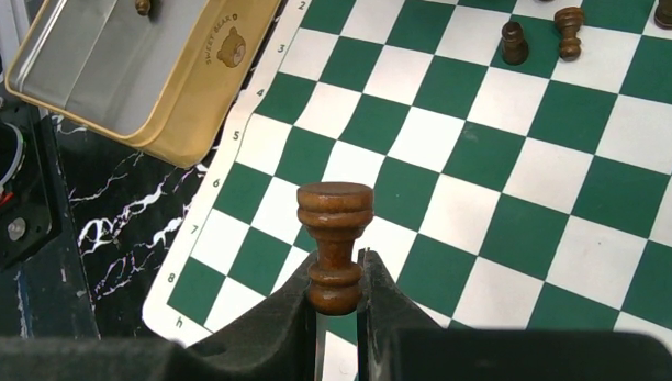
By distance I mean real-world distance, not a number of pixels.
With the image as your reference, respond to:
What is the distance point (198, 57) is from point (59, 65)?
179 millimetres

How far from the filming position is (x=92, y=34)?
1.466 feet

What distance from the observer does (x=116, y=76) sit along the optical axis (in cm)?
43.2

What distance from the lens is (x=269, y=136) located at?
339mm

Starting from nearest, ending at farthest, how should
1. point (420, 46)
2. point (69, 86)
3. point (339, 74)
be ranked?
1. point (420, 46)
2. point (339, 74)
3. point (69, 86)

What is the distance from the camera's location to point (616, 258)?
22.6cm

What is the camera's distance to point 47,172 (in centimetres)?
43.7

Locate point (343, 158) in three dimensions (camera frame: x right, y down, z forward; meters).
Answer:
(0.005, -0.020, 0.309)

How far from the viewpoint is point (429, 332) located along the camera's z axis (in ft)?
0.110

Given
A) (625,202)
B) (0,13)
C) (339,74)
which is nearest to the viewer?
(625,202)

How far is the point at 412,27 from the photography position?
316 millimetres

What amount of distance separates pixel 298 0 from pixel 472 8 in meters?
0.135

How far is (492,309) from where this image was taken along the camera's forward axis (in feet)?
0.801

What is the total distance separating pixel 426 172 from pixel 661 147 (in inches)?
4.85

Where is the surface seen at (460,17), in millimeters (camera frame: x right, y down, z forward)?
(80, -111, 303)

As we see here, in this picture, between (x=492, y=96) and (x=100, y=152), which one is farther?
(x=100, y=152)

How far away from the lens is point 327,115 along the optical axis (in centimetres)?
32.4

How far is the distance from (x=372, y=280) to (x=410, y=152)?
188 millimetres

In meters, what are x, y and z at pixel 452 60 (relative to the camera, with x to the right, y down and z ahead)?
(0.074, -0.081, 0.296)

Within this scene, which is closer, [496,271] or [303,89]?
[496,271]

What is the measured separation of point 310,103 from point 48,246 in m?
0.261

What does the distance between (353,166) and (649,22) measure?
18.6 centimetres

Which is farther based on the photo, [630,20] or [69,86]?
[69,86]
